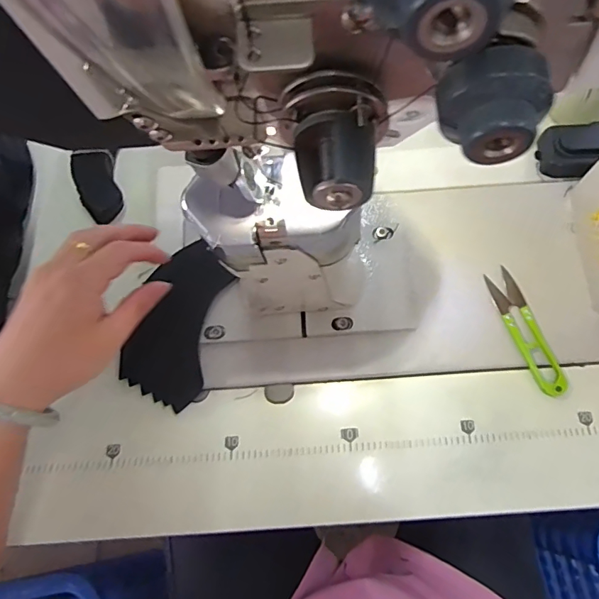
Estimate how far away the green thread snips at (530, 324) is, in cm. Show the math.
Edge pixels: (500, 268), (565, 393)
Actual size ≈ 12.5 cm
Apparent size = √((565 - 500)² + (393 - 268)²) = 141 px
Focal length ≈ 470 px
Distance = focal length · actual size / apparent size = 470 · 12.5 / 141 = 41.7 cm
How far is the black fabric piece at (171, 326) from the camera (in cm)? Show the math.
Edge pixels: (206, 242), (153, 399)
Actual size ≈ 14.7 cm
Apparent size = √((206 - 153)² + (399 - 242)²) = 166 px
Distance = focal length · actual size / apparent size = 470 · 14.7 / 166 = 41.6 cm
